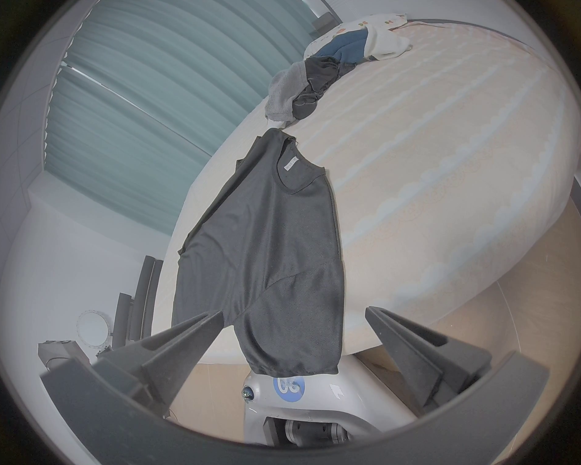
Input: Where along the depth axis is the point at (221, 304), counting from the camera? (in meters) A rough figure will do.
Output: Looks like 0.26 meters.
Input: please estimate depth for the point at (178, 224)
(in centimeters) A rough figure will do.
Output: About 102 centimeters.
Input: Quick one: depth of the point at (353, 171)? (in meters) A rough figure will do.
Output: Around 0.19 meters.
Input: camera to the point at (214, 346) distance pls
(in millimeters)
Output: I'd say 243 millimeters.
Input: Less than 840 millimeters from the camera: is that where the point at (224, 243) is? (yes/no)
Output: yes
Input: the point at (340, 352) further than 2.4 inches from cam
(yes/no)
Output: yes
